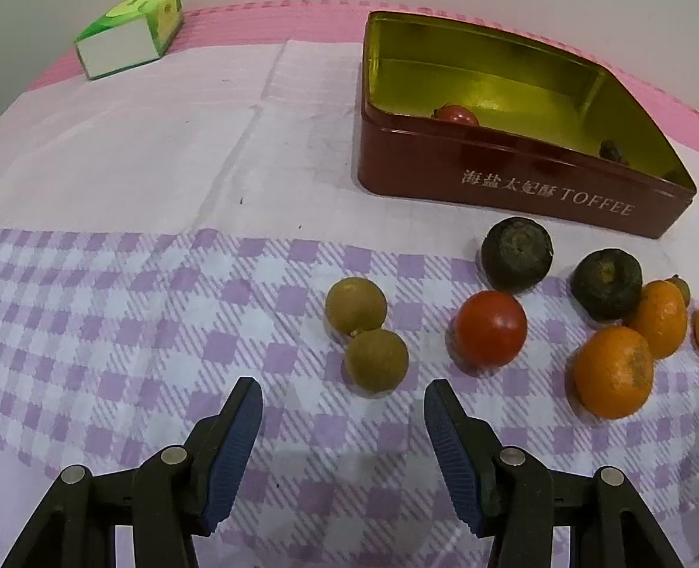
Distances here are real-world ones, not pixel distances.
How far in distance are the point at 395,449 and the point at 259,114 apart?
224 millimetres

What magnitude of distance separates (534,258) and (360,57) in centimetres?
24.4

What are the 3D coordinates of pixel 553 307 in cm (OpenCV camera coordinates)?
(10.4, 1.1, 16.2)

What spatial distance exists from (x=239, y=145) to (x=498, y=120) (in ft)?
0.63

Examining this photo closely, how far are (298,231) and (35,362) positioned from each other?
16.5 centimetres

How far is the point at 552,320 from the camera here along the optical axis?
0.521 ft

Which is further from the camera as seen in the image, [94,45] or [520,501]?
[94,45]

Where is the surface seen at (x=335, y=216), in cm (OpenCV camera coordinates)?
(-0.7, -3.5, 18.3)

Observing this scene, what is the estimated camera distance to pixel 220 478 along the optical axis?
0.07 m

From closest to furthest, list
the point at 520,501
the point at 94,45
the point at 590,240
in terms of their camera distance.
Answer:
the point at 520,501, the point at 590,240, the point at 94,45

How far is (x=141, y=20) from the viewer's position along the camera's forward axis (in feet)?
0.81

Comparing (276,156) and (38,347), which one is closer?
(38,347)

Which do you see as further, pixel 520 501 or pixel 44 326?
pixel 44 326

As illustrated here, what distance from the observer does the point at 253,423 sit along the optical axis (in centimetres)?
10.5

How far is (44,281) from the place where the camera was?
0.524ft

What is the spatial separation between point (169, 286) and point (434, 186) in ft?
0.47

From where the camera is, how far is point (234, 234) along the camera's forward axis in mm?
176

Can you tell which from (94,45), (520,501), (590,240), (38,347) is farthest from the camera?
(94,45)

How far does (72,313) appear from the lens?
151mm

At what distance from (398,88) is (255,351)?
22.6 cm

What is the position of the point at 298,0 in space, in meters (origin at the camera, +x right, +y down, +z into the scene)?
(-0.066, -0.380, 0.371)

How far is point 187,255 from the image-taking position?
168mm

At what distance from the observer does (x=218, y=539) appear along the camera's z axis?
10.9cm
